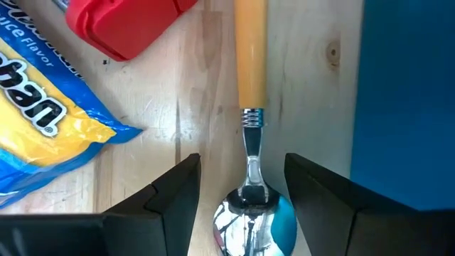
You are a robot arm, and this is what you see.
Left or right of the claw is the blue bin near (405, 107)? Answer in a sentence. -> From the hand's current position, the blue bin near (405, 107) is to the right.
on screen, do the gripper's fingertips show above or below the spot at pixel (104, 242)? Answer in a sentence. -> In the camera image, the gripper's fingertips are above the spot at pixel (104, 242).
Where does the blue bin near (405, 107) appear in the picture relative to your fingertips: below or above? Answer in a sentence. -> In the picture, the blue bin near (405, 107) is above the fingertips.
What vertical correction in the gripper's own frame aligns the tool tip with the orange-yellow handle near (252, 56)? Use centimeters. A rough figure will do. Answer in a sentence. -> The up/down offset of the orange-yellow handle near (252, 56) from the tool axis, in the gripper's frame, is 5 centimeters up.
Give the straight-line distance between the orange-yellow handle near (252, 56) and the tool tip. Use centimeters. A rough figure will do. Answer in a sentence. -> Measured from the fingertips, the orange-yellow handle near (252, 56) is 5 centimeters away.
